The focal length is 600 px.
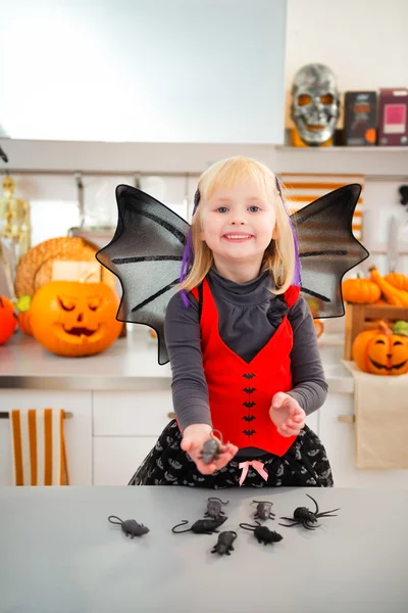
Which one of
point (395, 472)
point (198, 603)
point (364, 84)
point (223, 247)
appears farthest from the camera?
point (364, 84)

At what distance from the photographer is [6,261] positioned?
2.03 meters

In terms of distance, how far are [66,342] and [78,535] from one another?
1069 mm

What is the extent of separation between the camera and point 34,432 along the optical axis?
1.53 meters

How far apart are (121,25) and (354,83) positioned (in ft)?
2.59

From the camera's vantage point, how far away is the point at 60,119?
1809 millimetres

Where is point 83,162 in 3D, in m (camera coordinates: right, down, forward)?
(-0.41, -0.48, 2.01)

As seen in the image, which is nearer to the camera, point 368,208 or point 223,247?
point 223,247

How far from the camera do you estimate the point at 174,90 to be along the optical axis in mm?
1815

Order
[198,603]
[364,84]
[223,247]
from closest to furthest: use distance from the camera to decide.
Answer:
[198,603], [223,247], [364,84]

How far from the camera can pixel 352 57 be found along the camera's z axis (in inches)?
78.7

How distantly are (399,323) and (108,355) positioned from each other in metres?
0.84

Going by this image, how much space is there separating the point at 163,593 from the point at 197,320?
401 millimetres

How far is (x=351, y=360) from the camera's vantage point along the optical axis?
1.74 m

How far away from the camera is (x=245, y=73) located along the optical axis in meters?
1.80

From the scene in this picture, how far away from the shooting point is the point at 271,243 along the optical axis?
92 cm

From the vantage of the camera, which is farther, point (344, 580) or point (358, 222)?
point (358, 222)

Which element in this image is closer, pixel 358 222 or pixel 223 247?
pixel 223 247

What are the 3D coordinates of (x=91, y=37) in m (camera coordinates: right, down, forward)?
(-0.33, -0.78, 1.75)

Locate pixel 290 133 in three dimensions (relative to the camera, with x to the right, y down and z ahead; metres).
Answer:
(0.29, -0.58, 2.01)

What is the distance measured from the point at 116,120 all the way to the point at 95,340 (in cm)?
67

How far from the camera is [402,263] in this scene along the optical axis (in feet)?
6.88

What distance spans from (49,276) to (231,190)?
49.6 inches
